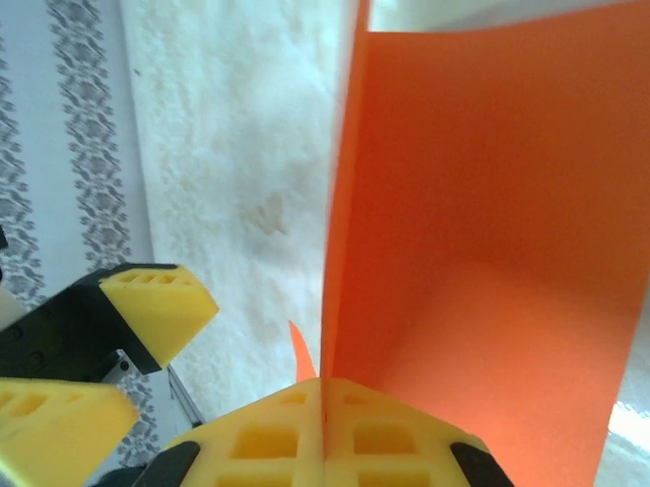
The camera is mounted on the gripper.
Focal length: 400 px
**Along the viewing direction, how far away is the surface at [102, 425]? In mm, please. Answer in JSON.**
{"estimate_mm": 121}

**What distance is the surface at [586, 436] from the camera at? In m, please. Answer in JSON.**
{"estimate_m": 0.105}

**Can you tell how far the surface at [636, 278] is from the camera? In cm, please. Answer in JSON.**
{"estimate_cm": 9.1}

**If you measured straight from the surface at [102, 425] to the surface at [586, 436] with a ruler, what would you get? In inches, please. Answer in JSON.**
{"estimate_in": 5.5}

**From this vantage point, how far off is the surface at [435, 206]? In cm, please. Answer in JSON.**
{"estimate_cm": 13.7}

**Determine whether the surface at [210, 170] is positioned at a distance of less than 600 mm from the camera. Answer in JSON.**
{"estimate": true}

